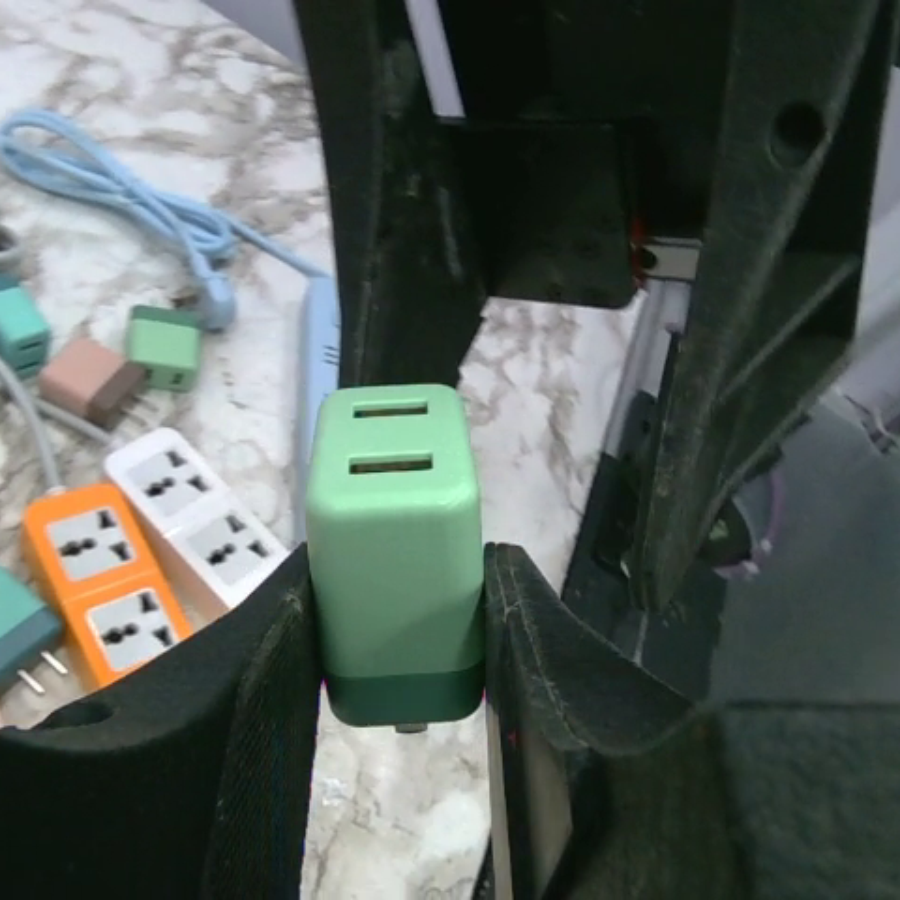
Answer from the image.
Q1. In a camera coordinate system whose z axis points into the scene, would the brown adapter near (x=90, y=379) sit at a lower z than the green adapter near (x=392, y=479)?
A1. No.

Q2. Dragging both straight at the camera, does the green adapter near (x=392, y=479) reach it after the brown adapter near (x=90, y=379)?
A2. No.

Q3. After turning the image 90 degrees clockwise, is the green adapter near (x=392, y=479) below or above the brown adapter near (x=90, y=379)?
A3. Below.

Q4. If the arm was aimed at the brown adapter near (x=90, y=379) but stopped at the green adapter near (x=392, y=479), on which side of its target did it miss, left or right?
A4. Right.

